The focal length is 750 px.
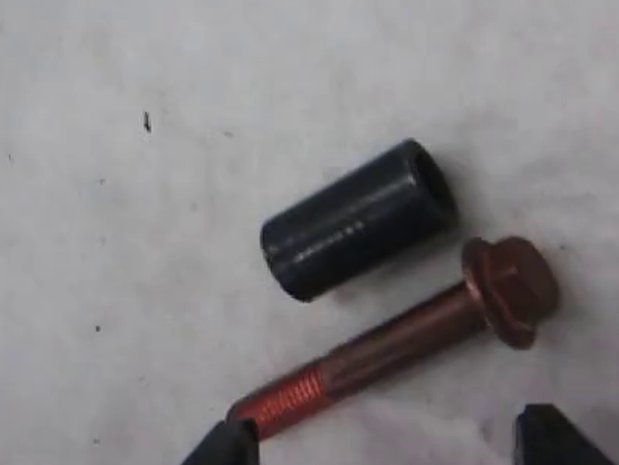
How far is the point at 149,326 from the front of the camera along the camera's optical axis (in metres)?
0.17

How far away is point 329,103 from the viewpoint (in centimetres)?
14.2

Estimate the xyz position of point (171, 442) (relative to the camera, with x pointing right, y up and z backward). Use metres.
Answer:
(-0.029, -0.045, -0.164)

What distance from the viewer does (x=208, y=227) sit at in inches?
6.13

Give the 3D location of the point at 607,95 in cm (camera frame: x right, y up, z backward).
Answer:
(5.0, 2.3, -12.2)

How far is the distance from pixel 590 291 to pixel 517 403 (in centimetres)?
2.4

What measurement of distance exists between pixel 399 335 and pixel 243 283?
0.04 meters

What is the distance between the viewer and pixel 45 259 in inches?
6.90

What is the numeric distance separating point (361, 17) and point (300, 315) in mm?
58

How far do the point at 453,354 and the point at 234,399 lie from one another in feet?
0.16

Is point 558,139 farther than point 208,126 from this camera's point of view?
No

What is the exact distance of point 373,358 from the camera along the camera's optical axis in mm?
135

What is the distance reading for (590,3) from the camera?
0.12 metres

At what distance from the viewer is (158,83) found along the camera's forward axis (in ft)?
0.52

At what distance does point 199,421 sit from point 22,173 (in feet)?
0.23

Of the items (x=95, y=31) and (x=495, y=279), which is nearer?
(x=495, y=279)

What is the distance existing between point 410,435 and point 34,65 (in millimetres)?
114

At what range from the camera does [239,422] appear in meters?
0.12

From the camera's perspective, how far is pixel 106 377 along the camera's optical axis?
17.0cm

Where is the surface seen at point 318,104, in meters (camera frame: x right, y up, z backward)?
(0.002, 0.024, -0.143)

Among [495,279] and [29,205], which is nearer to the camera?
[495,279]
